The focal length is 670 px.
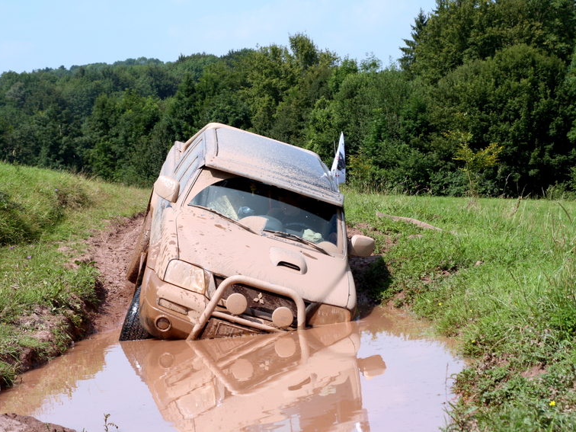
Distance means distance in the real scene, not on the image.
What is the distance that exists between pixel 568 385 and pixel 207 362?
266 centimetres

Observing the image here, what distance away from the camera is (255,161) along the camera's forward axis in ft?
23.7

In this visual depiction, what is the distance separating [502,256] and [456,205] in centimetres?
625

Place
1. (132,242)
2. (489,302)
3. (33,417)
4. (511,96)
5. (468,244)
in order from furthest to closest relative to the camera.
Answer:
(511,96)
(132,242)
(468,244)
(489,302)
(33,417)

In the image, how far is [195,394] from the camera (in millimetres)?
4584

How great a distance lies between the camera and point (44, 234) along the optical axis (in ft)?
33.7

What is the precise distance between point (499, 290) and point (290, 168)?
2.59 metres

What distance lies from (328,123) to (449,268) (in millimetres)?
50768

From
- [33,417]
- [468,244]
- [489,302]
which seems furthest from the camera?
[468,244]

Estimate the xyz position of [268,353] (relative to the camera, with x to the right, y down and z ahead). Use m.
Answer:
(-0.16, 1.12, 5.45)

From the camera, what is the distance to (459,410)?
3936 millimetres

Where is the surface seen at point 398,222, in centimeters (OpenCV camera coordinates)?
(174, 11, 1050)

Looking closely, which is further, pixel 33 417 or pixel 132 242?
pixel 132 242

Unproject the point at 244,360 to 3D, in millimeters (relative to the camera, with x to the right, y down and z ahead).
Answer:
(-347, 1142, 5316)

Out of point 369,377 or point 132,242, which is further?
point 132,242

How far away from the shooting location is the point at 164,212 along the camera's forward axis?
6781 mm

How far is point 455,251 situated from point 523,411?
495 cm

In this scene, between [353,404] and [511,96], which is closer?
[353,404]

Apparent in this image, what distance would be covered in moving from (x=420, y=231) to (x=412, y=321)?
3288mm

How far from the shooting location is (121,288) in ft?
27.3

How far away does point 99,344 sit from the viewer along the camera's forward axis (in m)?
6.33

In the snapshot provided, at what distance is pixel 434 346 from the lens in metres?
5.79

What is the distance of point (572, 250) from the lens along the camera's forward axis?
6265 mm
